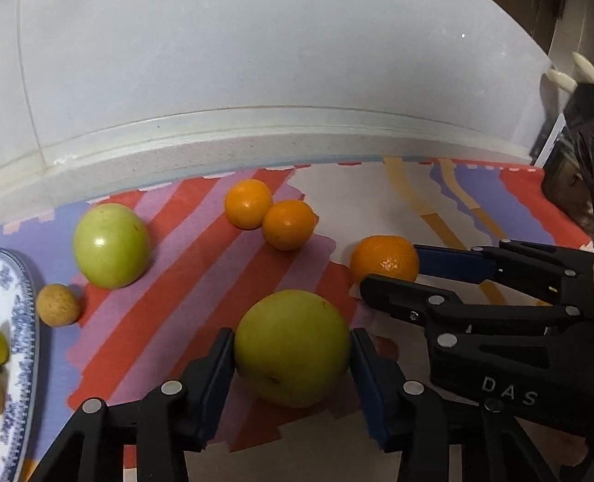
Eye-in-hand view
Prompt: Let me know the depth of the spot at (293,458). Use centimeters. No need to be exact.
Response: Somewhere near 10 cm.

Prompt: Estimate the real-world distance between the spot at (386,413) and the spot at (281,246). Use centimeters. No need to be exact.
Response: About 12 cm.

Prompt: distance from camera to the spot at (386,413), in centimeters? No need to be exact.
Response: 7 cm or so.

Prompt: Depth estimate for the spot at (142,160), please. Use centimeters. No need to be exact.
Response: The camera is 19 cm from the spot at (142,160).

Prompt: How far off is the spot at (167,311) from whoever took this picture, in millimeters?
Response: Maybe 140 mm.

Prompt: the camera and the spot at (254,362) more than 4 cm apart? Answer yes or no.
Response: Yes.

